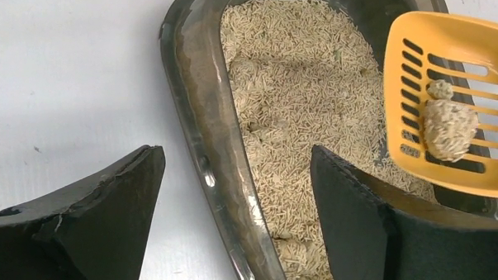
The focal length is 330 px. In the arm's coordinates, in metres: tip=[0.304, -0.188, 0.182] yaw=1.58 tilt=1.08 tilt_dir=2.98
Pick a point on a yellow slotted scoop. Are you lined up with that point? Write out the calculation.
Yellow slotted scoop: at (427, 41)
Spot straight below the gripper: (194, 159)
Error right in the picture ~ 0.124 m
Error up in the picture ~ 0.070 m
Picture right, in the arm's axes = (cos(yaw), sin(yaw)) = (cos(1.58), sin(1.58)) = (-0.009, 1.000)
Picture up, in the arm's axes = (-sin(yaw), cos(yaw)) = (-1.000, -0.009)
Move = error right * picture right + error up * picture up = 0.124 * (-0.009, 1.000) + 0.070 * (-1.000, -0.009) = (-0.071, 0.123) m
Target = tip + move = (0.304, -0.188) + (-0.071, 0.123) = (0.233, -0.065) m
Length of the move = sqrt((-0.071)**2 + 0.123**2) = 0.142 m
Lined up (within 0.02 m)? 0.142 >= 0.02, so no
